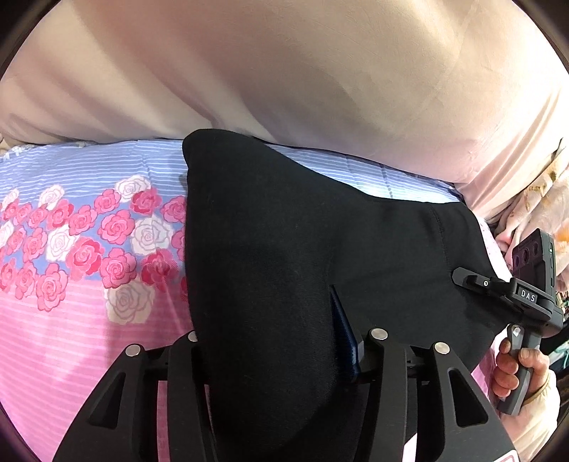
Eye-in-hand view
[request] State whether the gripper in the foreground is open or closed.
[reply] open
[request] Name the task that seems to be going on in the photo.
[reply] folding or handling clothing on a bed
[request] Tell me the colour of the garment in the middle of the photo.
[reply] The garment is black.
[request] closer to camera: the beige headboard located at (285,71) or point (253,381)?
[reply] point (253,381)
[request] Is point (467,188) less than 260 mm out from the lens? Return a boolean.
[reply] false
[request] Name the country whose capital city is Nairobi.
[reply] Kenya
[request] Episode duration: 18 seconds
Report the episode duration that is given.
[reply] The episode duration is 18 seconds.
